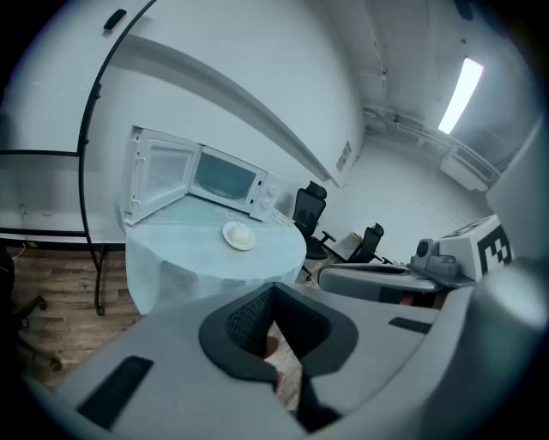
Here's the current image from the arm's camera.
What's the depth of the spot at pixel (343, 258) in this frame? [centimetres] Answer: The depth is 234.6 centimetres.
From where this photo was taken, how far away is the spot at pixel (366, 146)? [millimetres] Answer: Approximately 2340 millimetres.
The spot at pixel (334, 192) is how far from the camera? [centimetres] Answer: Estimated at 257.2 centimetres.
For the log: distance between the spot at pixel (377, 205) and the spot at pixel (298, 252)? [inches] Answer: Close to 97.6 inches.
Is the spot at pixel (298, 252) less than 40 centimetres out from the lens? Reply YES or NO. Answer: NO
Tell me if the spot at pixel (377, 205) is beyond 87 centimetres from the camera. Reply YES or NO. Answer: YES
